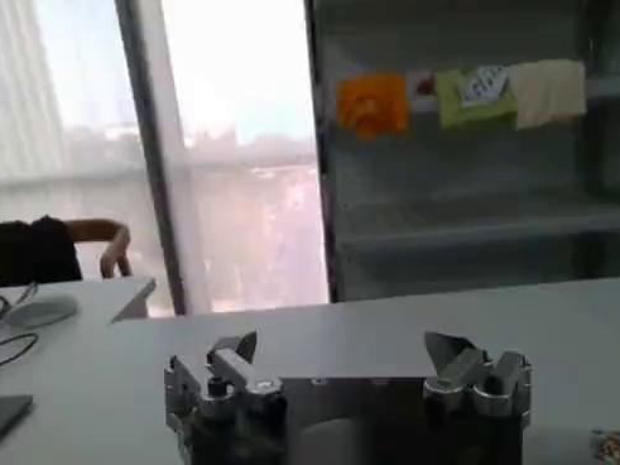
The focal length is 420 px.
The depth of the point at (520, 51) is 141 cm.
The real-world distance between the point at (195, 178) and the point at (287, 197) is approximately 40 cm.
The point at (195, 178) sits 176 cm from the camera.
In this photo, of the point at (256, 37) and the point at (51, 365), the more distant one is the point at (256, 37).
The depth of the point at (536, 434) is 34 cm.
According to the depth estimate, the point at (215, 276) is 186 cm from the camera.
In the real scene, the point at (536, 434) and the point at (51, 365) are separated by 56 cm, point to point.
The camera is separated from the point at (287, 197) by 174 cm.
